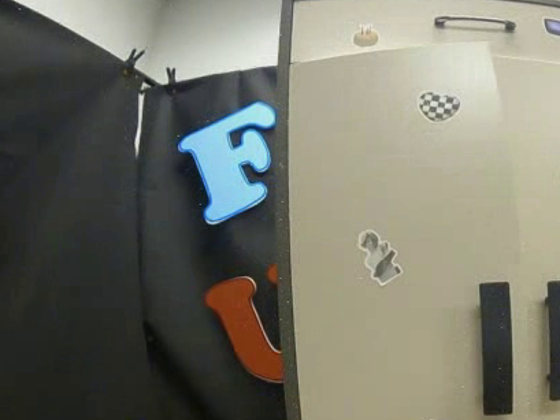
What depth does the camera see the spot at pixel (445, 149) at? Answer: Roughly 17.4 inches from the viewpoint.
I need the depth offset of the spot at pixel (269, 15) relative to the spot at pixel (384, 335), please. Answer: My estimate is 48.6 inches.
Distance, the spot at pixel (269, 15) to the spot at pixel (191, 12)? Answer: Best guess: 14.6 inches.
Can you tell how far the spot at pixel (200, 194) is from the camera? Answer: Approximately 45.3 inches.
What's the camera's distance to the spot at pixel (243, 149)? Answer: Somewhere near 45.3 inches.
